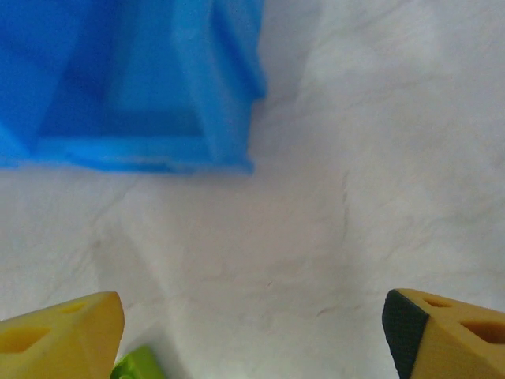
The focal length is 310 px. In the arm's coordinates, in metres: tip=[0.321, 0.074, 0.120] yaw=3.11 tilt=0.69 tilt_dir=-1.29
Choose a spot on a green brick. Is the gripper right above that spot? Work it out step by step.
Green brick: at (138, 367)
Spot straight below the gripper: (295, 277)
Gap right in the image: about -0.099 m
Gap up in the image: about -0.055 m
Image right, in the arm's axes = (cos(yaw), sin(yaw)) = (cos(3.11), sin(3.11)) = (-1.000, 0.032)
Image up, in the arm's axes = (-sin(yaw), cos(yaw)) = (-0.032, -1.000)
Move = gap right * image right + gap up * image up = -0.099 * (-1.000, 0.032) + (-0.055) * (-0.032, -1.000) = (0.101, 0.052) m
New position = tip + move = (0.321, 0.074) + (0.101, 0.052) = (0.422, 0.126) m
Distance to move = sqrt(0.101^2 + 0.052^2) = 0.114 m
Lined up (within 0.02 m)? 0.114 >= 0.02, so no
